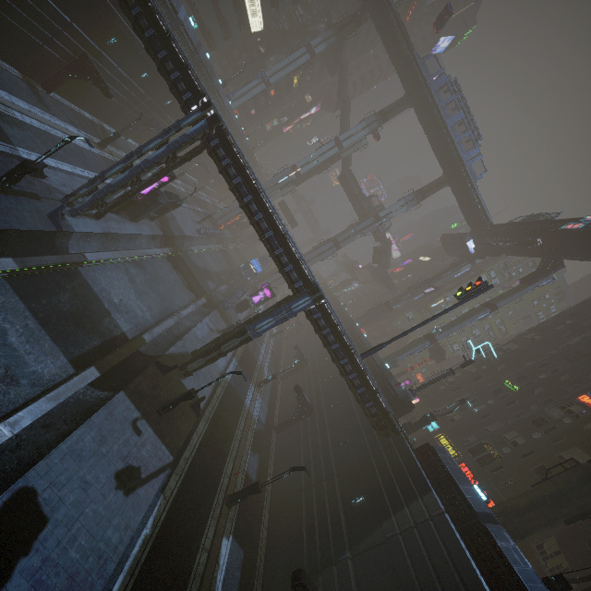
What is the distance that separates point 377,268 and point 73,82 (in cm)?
6622

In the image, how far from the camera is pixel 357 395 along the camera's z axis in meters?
22.6

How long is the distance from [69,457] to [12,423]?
2462 millimetres

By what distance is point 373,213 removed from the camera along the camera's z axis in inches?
2645

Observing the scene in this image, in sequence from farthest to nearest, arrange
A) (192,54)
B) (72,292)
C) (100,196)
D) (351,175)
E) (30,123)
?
(351,175) → (192,54) → (30,123) → (100,196) → (72,292)

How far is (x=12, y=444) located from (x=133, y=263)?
17.4 metres

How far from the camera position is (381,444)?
908 inches

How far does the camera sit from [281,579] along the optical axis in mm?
17875

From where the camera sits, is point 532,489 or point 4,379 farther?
point 532,489

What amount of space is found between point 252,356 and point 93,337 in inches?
868

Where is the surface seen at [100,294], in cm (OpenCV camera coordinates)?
(-1337, -9, 2023)

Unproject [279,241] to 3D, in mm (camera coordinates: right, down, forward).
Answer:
(-1123, -3753, 20531)

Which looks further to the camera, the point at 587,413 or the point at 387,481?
the point at 587,413

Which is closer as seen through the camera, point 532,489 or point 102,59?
point 532,489

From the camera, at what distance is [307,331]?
5866 cm

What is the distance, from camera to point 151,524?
13.7m

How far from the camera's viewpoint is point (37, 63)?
2388cm

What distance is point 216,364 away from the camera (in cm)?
2792

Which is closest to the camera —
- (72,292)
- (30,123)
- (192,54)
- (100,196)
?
(72,292)

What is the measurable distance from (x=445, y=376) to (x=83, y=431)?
28273 millimetres

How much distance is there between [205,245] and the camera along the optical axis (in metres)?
46.7

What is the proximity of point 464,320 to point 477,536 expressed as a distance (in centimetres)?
3021

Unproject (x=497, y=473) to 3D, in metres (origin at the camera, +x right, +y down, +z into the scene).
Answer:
(18.61, 16.39, 27.25)
